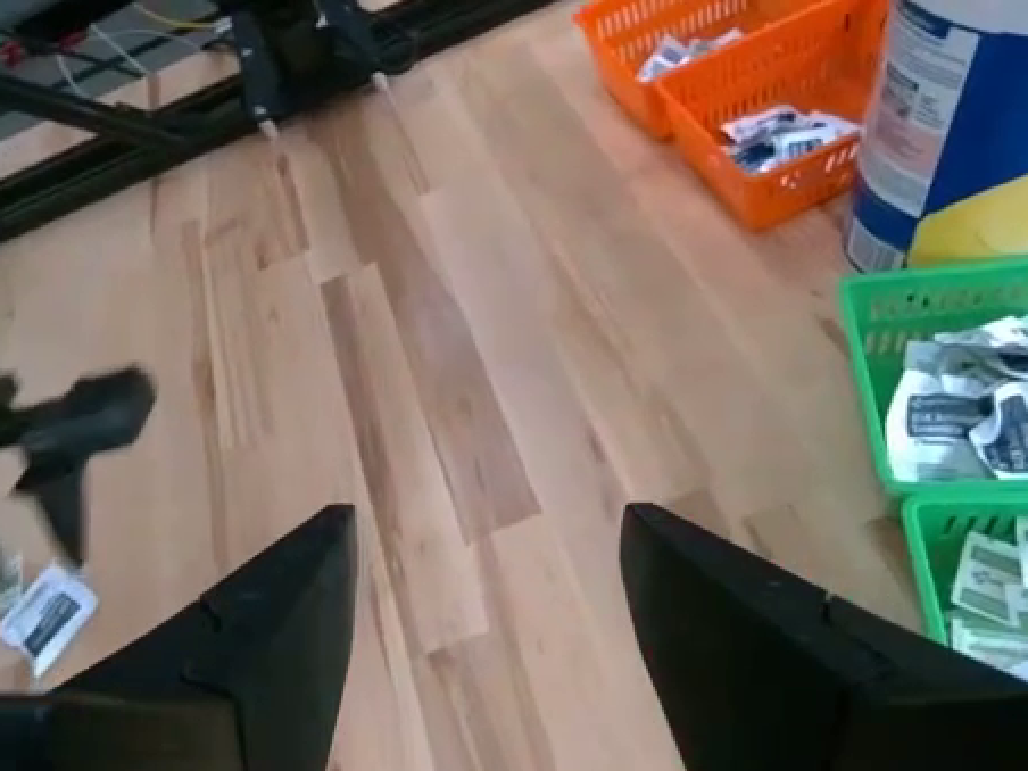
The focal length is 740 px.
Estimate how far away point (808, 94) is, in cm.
48.3
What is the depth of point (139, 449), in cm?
49.3
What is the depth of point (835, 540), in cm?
33.7
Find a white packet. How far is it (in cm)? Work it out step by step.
Location: (933, 415)
Endpoints: (888, 411), (983, 413)
Apparent size = √((983 - 888)² + (413 - 411)²) = 95 px
Real size ≈ 3.8 cm
Distance = focal length · real size / apparent size = 740 · 3.8 / 95 = 29.6 cm
